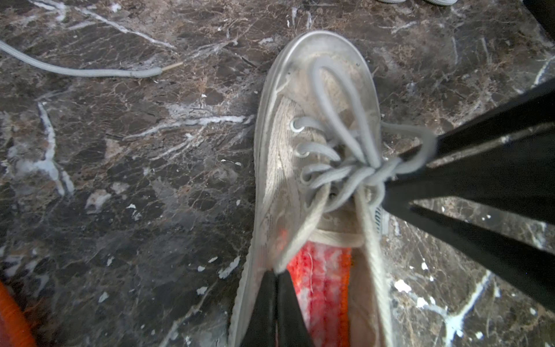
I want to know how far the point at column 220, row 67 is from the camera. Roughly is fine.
0.18 metres

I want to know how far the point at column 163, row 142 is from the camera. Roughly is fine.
0.15 metres

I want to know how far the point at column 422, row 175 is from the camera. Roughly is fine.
0.09 metres

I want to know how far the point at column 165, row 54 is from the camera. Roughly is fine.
0.17 metres

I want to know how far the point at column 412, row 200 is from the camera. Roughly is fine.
0.09 metres

